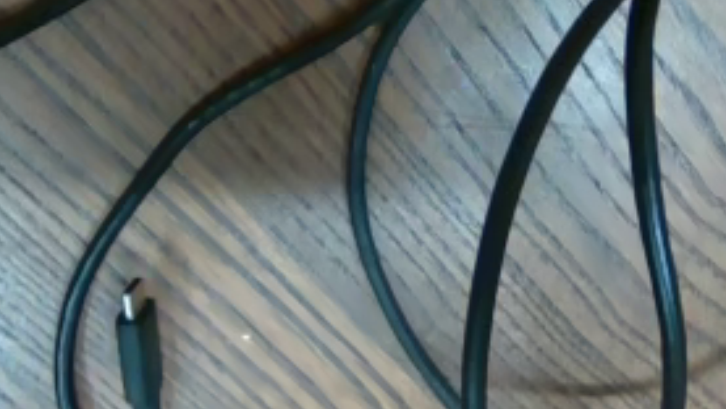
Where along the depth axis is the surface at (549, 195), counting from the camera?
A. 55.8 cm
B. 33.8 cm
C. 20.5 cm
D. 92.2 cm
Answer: C
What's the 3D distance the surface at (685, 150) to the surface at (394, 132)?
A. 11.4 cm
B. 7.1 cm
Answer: B
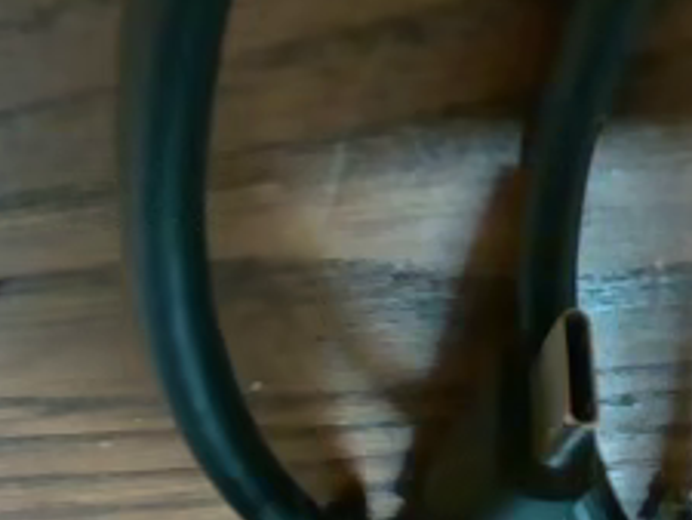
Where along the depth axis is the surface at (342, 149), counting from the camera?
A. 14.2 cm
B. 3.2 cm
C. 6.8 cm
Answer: C
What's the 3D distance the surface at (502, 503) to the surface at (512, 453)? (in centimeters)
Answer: 0.5 cm
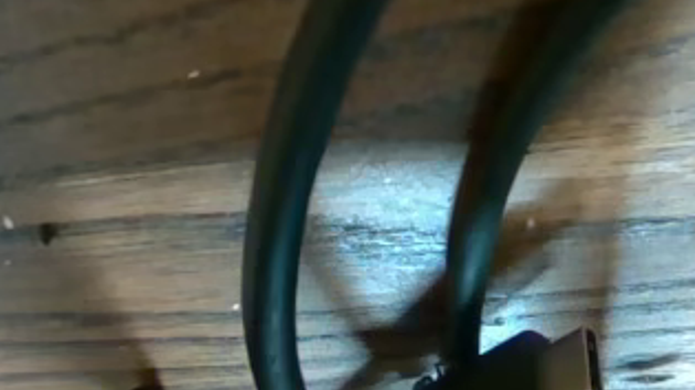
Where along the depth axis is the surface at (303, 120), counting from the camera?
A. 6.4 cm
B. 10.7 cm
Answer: A
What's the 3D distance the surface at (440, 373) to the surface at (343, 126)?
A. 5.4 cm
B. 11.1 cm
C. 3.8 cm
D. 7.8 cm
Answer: C
